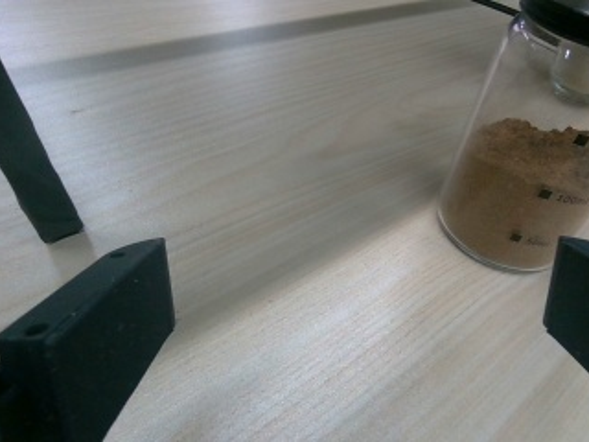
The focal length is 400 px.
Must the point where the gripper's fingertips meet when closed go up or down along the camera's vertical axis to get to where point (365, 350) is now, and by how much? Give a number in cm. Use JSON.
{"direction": "down", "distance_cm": 4.3}

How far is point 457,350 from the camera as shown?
0.15 m

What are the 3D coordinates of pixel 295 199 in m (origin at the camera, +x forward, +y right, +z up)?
(0.209, 0.001, 0.011)

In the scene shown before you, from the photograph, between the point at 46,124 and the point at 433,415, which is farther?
the point at 46,124

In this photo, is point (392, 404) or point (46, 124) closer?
point (392, 404)

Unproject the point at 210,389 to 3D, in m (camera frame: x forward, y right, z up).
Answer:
(0.137, -0.028, -0.057)

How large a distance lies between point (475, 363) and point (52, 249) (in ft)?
0.59

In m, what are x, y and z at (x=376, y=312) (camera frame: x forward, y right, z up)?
(0.163, 0.034, -0.038)

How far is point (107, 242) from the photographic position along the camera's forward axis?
0.18 meters

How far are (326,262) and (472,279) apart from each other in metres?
0.07

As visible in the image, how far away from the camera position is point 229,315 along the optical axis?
0.516ft

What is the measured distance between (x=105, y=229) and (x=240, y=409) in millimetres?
102

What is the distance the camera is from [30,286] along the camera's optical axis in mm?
163

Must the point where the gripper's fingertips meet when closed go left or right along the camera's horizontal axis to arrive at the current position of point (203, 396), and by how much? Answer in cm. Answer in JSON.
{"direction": "left", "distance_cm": 4.9}

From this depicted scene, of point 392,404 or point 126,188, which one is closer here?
point 392,404

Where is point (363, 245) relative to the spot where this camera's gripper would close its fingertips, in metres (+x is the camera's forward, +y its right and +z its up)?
(0.079, 0.015, -0.005)

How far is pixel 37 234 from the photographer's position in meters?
0.18

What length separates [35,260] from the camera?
172mm

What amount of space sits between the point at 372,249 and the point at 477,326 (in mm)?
57

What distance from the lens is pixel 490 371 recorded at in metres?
0.15

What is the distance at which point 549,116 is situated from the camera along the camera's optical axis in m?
0.13

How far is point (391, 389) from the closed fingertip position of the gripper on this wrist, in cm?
6.3

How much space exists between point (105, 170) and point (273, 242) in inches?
3.85

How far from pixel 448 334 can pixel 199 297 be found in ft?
0.33

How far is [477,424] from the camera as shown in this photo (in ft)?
0.43
